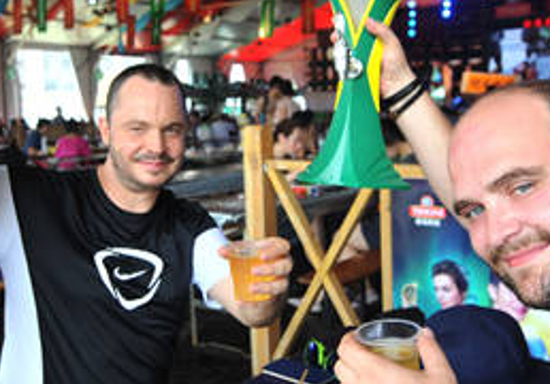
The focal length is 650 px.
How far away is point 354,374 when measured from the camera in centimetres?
117

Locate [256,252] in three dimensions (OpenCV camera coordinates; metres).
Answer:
(-0.05, 0.16, 1.67)

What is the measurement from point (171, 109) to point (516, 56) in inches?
752

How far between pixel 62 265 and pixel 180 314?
445mm

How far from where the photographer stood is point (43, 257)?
2152 millimetres

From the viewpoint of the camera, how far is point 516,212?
47.9 inches

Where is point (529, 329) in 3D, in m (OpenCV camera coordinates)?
(1.24, 0.68, 3.19)

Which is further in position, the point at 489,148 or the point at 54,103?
the point at 54,103

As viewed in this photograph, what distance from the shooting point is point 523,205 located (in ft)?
3.99

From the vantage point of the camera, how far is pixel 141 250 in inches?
88.0

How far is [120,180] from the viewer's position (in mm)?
2327

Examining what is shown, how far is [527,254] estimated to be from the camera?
121cm

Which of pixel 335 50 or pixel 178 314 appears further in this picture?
pixel 178 314

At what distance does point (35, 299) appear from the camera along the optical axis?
7.05 feet

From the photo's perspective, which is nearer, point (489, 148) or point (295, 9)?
point (489, 148)

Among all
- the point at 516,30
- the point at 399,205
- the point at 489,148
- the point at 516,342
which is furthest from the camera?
the point at 516,30

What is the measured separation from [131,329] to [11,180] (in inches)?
26.5

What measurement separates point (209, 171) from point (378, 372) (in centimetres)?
795

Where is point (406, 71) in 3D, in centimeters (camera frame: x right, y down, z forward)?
(37, -34, 189)

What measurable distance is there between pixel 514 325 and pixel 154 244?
126 cm

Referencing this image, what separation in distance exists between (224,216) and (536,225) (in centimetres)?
386

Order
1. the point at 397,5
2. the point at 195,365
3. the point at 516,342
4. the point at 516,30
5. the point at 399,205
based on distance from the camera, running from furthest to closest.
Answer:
the point at 516,30
the point at 195,365
the point at 399,205
the point at 516,342
the point at 397,5

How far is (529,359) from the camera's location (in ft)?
7.32
